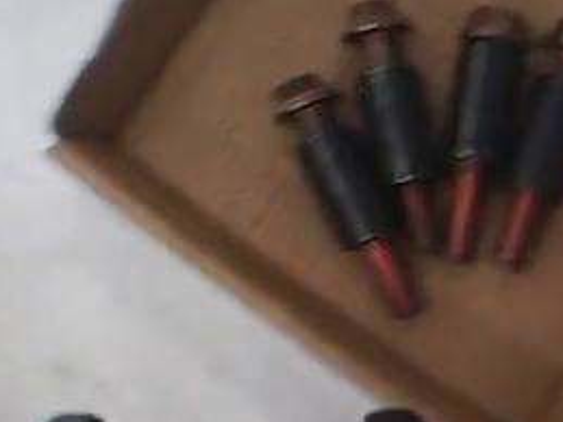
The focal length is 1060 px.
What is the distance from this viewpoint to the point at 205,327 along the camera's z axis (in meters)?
0.316

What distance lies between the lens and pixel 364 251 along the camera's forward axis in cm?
30.3

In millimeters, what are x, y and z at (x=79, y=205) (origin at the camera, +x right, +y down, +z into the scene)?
(-62, -2, 323)

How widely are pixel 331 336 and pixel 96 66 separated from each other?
0.098 m

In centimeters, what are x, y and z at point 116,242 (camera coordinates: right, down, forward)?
(-5.0, 1.0, 32.1)

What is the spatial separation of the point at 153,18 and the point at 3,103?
0.060m

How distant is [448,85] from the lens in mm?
316

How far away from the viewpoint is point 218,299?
1.039 ft

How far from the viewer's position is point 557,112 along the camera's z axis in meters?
0.296

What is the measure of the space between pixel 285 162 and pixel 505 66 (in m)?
0.069

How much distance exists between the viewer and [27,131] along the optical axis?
1.069 ft

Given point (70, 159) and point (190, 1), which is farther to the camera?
point (190, 1)

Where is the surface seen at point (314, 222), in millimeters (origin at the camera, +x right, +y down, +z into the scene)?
(10, 4, 314)

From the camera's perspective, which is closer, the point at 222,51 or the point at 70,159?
the point at 70,159

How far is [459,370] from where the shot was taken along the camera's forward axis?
12.07 inches

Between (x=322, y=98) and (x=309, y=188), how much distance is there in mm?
29

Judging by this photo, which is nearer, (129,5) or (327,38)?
(129,5)

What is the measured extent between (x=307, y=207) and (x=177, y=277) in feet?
0.146

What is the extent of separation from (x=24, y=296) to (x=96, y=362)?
3.0 cm

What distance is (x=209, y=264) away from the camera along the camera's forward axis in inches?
10.98

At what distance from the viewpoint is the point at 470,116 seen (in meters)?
0.300
